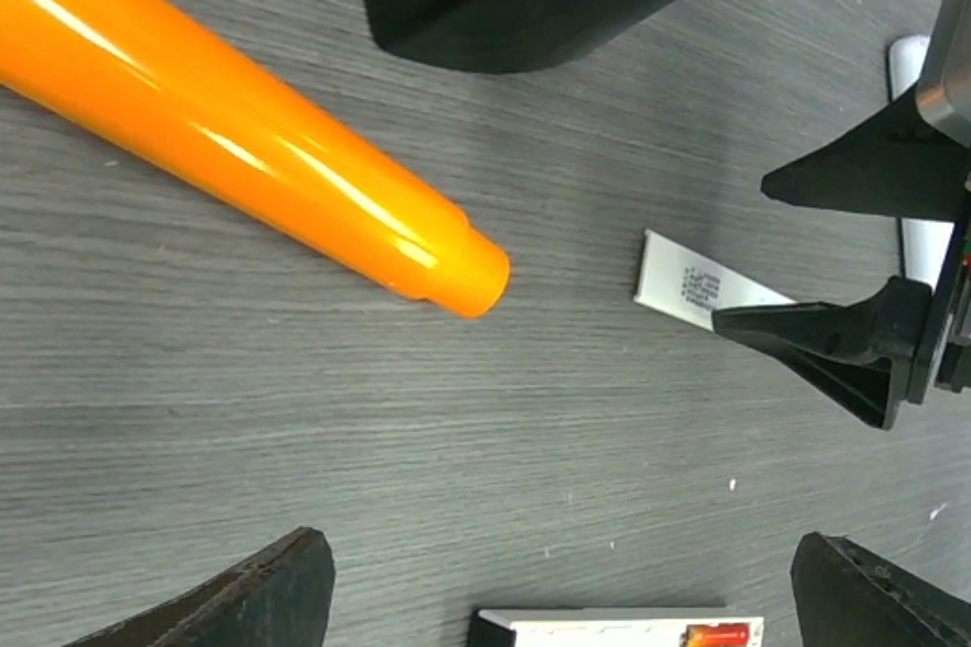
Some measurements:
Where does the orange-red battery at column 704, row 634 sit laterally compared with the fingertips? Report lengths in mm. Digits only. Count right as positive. 51
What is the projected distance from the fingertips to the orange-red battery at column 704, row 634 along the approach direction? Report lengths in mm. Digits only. 75
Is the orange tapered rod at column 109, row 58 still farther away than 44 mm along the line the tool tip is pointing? Yes
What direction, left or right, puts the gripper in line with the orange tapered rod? left
